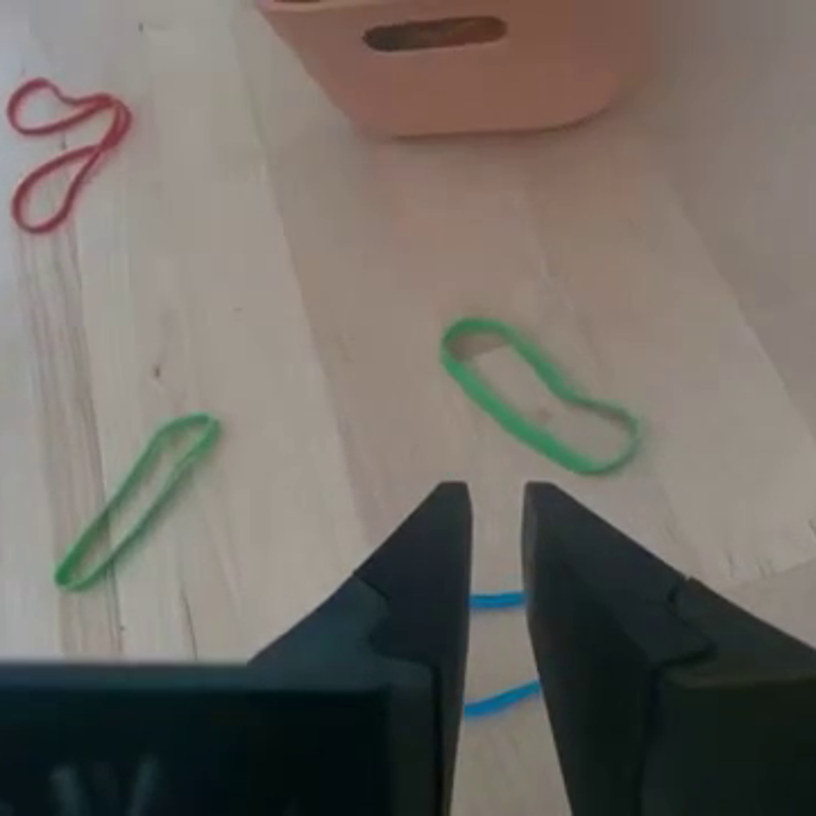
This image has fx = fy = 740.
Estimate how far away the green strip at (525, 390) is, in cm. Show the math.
True size ≈ 7.7 cm
Edge pixels: (444, 332), (625, 462)
Apparent size = √((625 - 444)² + (462 - 332)²) = 223 px
Distance from the camera = focal length × true size / apparent size = 740 × 7.7 / 223 = 25.6 cm
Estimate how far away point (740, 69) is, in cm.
27.3
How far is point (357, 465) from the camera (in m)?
0.254
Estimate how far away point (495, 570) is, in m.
0.230
